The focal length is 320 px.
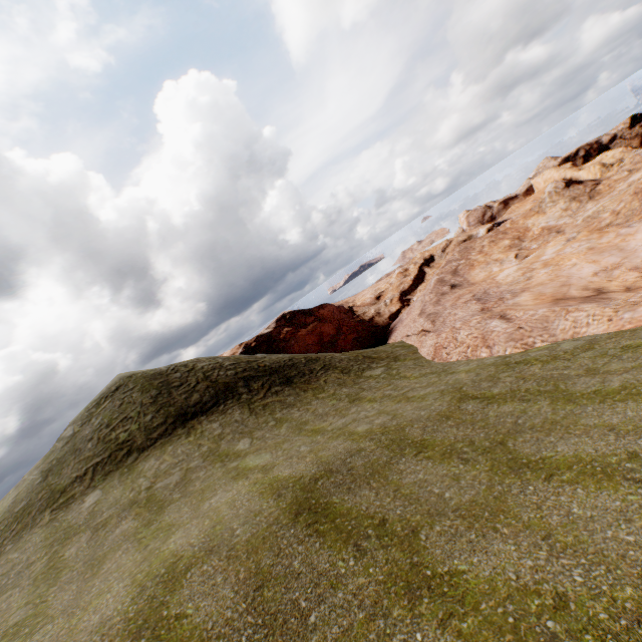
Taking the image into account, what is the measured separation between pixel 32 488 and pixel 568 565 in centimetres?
2265

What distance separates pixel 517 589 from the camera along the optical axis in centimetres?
389

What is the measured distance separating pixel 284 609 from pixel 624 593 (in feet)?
13.7

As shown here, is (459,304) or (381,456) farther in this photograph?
(459,304)

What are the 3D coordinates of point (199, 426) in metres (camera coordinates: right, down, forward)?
(-6.43, 5.58, 16.94)

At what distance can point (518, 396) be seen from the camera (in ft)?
30.5

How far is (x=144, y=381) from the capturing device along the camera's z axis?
70.0 feet

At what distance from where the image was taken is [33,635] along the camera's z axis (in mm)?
6973

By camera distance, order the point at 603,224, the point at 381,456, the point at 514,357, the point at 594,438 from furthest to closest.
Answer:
the point at 603,224, the point at 514,357, the point at 381,456, the point at 594,438

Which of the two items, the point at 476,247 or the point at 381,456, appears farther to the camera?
the point at 476,247

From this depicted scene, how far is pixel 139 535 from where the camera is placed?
394 inches

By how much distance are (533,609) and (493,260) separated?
107 ft

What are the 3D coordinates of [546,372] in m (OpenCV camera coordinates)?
(7.13, 1.64, 10.16)

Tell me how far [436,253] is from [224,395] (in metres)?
48.9

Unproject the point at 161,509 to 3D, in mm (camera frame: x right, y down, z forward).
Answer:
(-5654, 6647, 11344)

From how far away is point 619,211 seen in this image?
73.0ft

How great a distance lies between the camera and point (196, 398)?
19.2 m

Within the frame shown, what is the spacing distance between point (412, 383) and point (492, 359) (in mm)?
3602

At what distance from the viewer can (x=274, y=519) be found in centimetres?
691

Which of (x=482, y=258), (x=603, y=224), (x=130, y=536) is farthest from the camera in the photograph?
(x=482, y=258)

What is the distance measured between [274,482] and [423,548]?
4.96 meters

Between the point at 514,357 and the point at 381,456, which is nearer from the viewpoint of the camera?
the point at 381,456

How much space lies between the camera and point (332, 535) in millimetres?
5941
